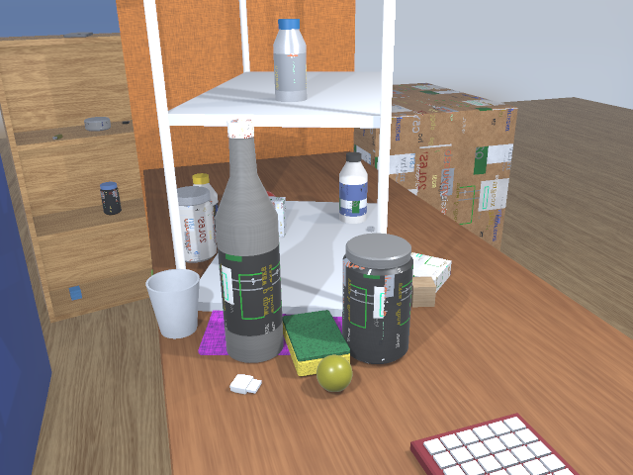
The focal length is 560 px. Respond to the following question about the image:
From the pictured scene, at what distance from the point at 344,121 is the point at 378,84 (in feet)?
0.922

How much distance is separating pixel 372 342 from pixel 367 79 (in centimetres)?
52.7

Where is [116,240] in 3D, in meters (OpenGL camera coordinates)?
(-0.798, -0.014, -2.242)

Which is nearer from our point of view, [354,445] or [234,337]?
[354,445]

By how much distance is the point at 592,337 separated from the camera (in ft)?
2.511

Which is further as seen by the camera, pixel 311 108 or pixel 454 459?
pixel 311 108

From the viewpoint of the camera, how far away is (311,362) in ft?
2.247

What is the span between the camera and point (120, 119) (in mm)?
2097

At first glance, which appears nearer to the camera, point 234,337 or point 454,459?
point 454,459

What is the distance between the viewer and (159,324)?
30.50 inches

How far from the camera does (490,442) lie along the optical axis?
0.564m

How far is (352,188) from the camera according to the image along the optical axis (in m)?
1.096

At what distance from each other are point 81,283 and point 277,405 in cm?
181.2

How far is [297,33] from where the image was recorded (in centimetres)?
78.0

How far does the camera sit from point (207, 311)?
845 mm

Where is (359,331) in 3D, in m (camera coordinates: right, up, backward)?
(0.053, -0.115, -0.695)

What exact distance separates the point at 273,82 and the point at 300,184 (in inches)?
17.57

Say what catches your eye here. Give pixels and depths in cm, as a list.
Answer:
- bottle (248, 255): 66.1 cm
- ball (334, 373): 64.5 cm
- jar (197, 224): 97.1 cm
- sponge (313, 339): 71.4 cm
